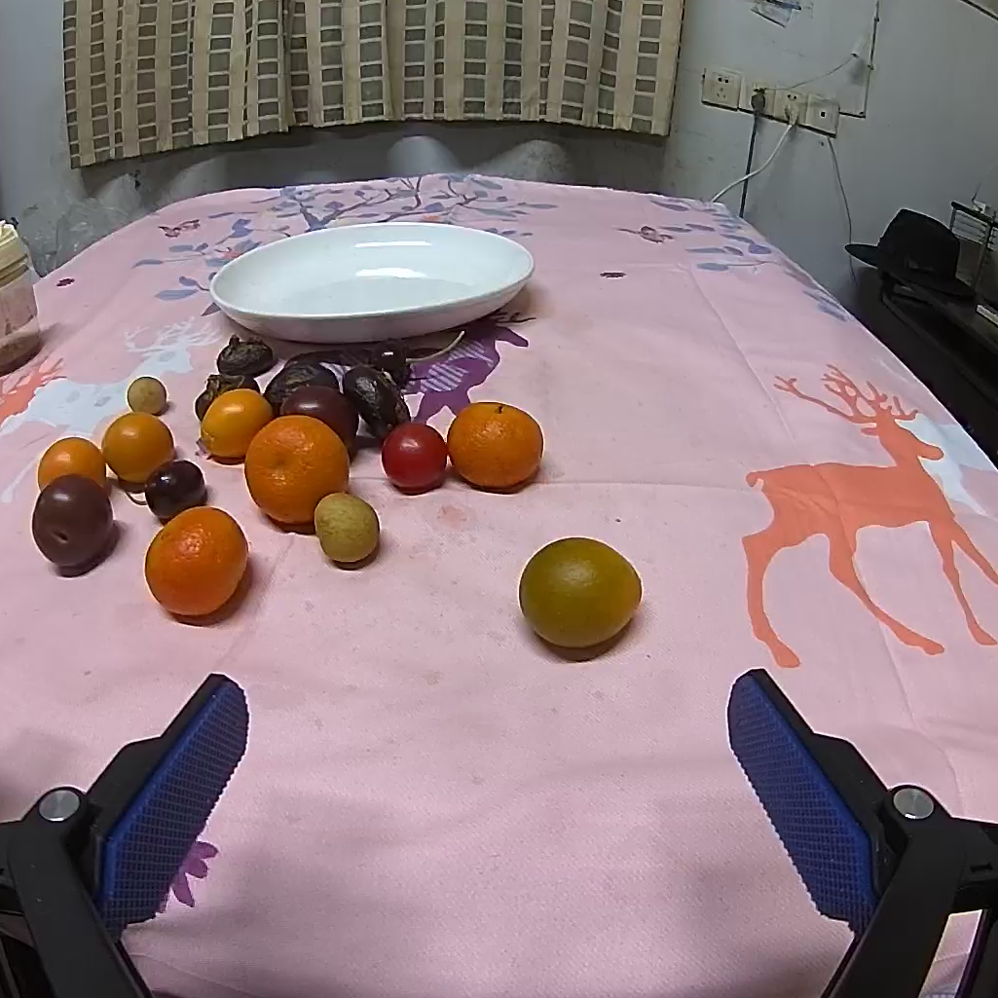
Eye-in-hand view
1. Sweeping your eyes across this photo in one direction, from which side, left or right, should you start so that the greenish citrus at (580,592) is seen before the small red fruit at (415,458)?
right
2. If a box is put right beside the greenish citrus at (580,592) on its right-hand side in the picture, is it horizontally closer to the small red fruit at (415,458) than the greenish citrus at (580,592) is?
no
